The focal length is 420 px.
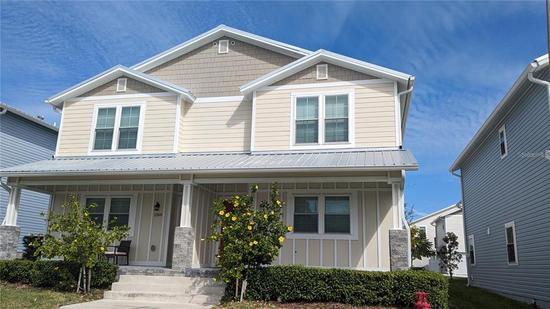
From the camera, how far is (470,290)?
16062mm

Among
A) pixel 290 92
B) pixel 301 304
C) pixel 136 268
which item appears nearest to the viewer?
pixel 301 304

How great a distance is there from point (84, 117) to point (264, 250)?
8218mm

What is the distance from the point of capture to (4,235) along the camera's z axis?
11.8m

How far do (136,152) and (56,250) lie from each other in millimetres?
3925

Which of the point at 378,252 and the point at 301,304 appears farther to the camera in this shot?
the point at 378,252

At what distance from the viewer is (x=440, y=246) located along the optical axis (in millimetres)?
27625

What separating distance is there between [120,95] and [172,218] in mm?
4402

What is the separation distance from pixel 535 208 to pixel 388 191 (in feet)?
14.4

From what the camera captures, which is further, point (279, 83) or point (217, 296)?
point (279, 83)

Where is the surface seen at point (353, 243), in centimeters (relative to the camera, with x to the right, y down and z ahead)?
(199, 224, 1072)

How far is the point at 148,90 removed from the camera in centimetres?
1343

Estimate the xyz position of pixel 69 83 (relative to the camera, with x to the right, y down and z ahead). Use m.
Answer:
(-7.52, -2.61, 15.48)

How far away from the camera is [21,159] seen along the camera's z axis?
1755cm

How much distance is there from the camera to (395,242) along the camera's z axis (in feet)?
30.6

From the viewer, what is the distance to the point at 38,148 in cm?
1847

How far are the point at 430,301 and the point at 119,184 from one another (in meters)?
8.76

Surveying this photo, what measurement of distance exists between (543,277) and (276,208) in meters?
7.58

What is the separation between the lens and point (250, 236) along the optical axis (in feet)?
30.2

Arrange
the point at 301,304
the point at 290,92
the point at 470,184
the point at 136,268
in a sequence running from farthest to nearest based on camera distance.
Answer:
the point at 470,184, the point at 290,92, the point at 136,268, the point at 301,304

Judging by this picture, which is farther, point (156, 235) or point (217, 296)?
point (156, 235)

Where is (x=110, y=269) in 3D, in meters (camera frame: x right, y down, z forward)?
(-3.99, 2.79, 10.27)

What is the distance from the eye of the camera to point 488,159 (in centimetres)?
1584
